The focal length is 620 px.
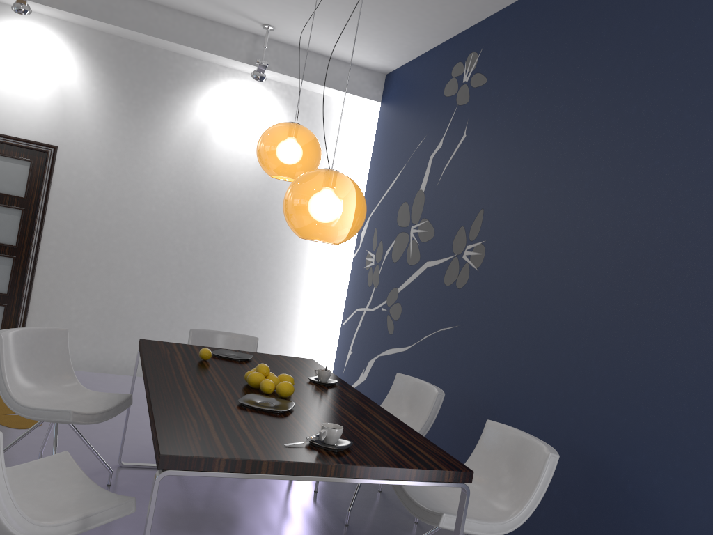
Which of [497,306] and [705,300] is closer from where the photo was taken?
[705,300]

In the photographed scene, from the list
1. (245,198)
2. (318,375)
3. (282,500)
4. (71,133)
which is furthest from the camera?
(245,198)

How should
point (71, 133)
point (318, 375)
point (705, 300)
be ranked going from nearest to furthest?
point (705, 300) → point (318, 375) → point (71, 133)

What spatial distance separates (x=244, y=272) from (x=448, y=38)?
302 centimetres

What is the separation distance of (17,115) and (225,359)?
3.59 meters

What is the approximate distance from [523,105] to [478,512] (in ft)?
8.48

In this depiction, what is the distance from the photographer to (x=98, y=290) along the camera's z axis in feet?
19.4

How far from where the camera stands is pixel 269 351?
21.5ft

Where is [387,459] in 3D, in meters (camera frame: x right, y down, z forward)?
(0.11, 0.69, 2.23)

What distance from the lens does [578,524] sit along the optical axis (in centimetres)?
304

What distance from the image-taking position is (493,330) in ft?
13.0

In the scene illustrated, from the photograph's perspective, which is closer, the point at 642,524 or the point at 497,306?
the point at 642,524

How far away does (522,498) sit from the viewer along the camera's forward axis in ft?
8.92

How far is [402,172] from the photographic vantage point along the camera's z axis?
5710mm

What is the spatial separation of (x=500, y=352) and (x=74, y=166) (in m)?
4.29

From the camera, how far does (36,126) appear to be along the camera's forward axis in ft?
18.5

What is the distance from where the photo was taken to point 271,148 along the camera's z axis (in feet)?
10.6

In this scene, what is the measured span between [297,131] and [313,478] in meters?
1.88

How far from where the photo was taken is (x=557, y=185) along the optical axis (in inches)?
142

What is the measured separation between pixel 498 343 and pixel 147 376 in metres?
2.14

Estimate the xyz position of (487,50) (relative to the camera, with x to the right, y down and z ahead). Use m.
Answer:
(0.98, -1.62, 4.63)

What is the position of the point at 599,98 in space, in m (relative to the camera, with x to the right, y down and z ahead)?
(1.34, -0.93, 3.41)

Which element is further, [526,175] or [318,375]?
[526,175]
